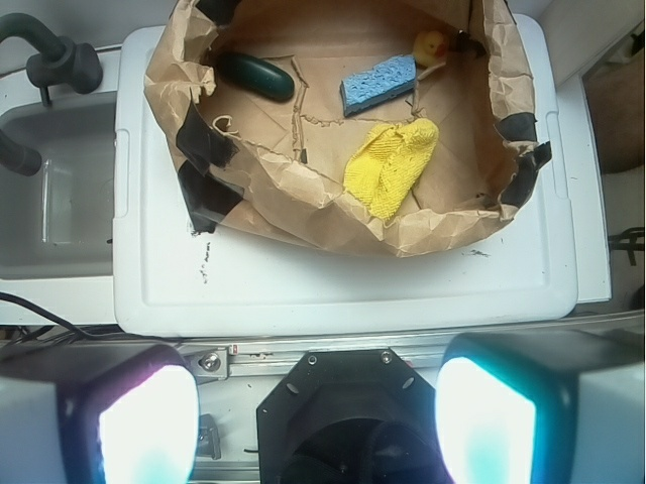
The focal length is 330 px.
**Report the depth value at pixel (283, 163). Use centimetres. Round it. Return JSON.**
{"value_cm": 19}

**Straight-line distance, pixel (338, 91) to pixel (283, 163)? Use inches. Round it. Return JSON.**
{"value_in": 7}

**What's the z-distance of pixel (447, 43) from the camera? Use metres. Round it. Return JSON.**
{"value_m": 0.29}

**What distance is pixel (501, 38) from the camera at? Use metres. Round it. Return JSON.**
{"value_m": 0.19}

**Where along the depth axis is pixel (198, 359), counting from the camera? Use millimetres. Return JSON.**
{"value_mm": 306}

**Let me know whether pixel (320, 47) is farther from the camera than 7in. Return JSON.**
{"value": true}

